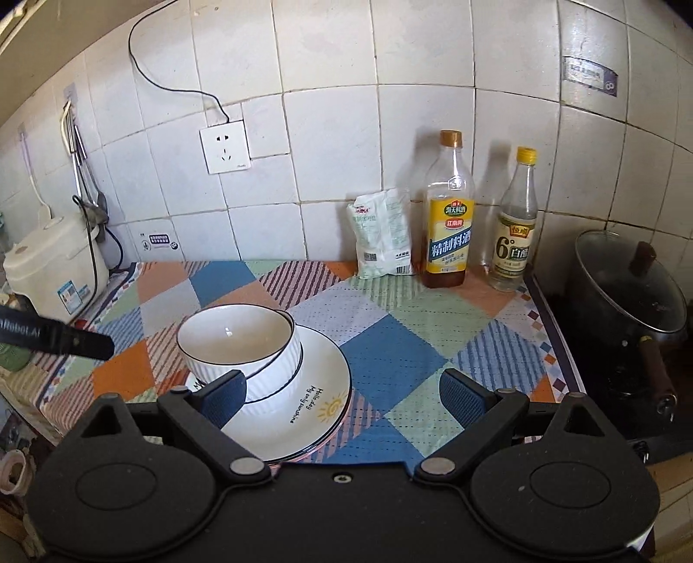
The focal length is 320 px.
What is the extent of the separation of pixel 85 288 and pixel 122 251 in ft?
0.530

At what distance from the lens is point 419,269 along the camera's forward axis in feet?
1.874

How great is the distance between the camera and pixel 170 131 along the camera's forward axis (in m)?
0.495

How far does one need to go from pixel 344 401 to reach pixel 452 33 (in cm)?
51.9

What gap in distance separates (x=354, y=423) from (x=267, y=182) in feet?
1.381

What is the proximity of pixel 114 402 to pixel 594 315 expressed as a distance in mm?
530

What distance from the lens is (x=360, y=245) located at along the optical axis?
547mm

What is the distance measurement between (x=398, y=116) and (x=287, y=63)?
0.634ft

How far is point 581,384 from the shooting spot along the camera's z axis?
1.167 ft

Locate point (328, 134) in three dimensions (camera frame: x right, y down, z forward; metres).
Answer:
(-0.026, -0.265, 0.477)

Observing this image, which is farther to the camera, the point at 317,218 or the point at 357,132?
the point at 317,218

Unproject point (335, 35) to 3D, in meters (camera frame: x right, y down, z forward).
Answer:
(-0.013, -0.392, 0.371)

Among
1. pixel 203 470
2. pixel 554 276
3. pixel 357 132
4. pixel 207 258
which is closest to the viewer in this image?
pixel 203 470

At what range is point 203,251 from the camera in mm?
663

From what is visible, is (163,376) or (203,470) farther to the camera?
(163,376)

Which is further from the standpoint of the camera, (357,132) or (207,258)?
(207,258)

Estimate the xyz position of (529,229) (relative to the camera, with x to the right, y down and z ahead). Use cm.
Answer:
(28.6, -11.0, 44.4)

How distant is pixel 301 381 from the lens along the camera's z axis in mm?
385

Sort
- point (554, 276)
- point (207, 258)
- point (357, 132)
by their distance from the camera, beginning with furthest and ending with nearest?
1. point (207, 258)
2. point (554, 276)
3. point (357, 132)

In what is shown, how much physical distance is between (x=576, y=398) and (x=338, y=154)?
50.4 cm

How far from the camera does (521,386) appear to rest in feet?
1.226

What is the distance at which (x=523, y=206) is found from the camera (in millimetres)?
434

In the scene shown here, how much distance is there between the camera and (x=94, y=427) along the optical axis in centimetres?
6.3
